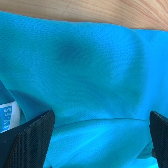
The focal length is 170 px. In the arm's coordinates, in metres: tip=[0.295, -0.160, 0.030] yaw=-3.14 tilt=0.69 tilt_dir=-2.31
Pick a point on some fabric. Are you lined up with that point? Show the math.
Fabric: at (89, 69)
Spot straight below the gripper: (90, 105)
Gap right in the image ~ -0.001 m
Gap up in the image ~ 0.037 m
Image right, in the arm's axes = (cos(yaw), sin(yaw)) = (cos(-3.14), sin(-3.14)) = (-1.000, -0.002)
Image up, in the arm's axes = (-sin(yaw), cos(yaw)) = (0.002, -1.000)
Move = gap right * image right + gap up * image up = -0.001 * (-1.000, -0.002) + 0.037 * (0.002, -1.000) = (0.001, -0.037) m
Target = tip + move = (0.295, -0.160) + (0.001, -0.037) = (0.296, -0.197) m
Distance to move = sqrt(0.001**2 + (-0.037)**2) = 0.037 m
Lined up (within 0.02 m)? 0.037 >= 0.02, so no
